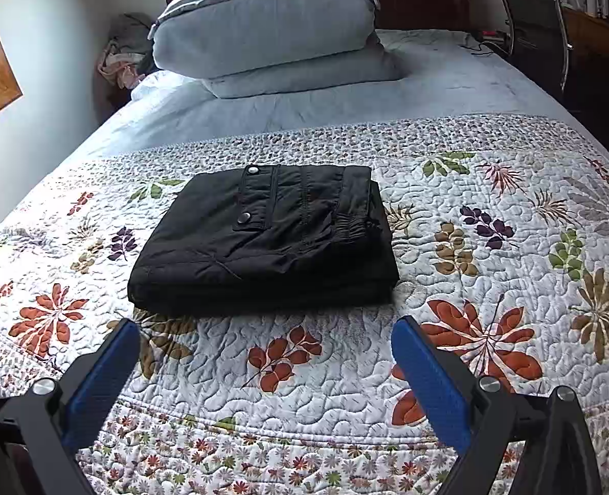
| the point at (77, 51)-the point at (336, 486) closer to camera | the point at (336, 486) |
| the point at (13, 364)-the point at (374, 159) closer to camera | the point at (13, 364) |
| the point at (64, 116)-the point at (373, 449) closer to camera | the point at (373, 449) |
